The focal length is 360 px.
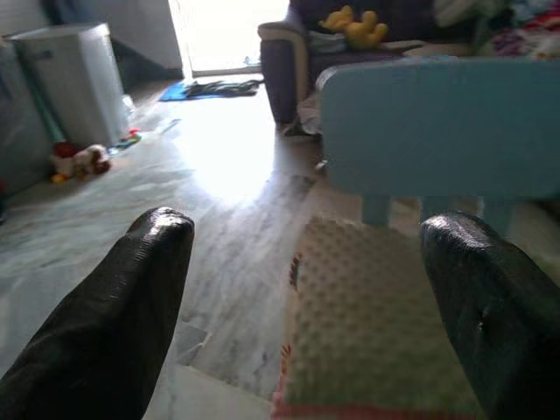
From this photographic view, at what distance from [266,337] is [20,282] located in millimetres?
800

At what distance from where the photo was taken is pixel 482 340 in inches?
2.78

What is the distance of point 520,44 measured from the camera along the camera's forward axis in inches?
49.12

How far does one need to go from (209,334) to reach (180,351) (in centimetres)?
7.9

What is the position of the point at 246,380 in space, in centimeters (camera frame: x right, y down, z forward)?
(-8.8, 39.0, 81.9)

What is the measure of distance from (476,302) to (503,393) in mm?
16

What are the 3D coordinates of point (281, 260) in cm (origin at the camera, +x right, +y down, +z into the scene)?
(-1.0, 15.4, 110.3)

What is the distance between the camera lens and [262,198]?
137.5 centimetres

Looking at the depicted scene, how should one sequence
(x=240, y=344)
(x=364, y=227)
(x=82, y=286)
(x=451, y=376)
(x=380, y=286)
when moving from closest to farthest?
(x=82, y=286), (x=451, y=376), (x=380, y=286), (x=364, y=227), (x=240, y=344)

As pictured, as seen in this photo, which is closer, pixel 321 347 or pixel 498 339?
pixel 498 339

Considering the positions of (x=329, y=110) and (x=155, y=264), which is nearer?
(x=155, y=264)

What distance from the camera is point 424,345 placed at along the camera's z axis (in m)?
0.388

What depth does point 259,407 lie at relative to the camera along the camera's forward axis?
2.538 feet

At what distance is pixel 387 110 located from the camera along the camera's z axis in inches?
19.36

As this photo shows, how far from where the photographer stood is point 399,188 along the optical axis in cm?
54.0

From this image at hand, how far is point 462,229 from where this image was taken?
8.6 centimetres

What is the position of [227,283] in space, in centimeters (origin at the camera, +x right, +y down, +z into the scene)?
(-16.4, 21.3, 103.8)

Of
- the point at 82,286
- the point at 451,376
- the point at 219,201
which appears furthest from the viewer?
the point at 219,201

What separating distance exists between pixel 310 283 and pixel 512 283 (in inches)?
16.17

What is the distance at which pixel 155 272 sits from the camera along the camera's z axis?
2.90 inches

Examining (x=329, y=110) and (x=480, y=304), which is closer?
(x=480, y=304)

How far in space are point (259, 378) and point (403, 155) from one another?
603mm
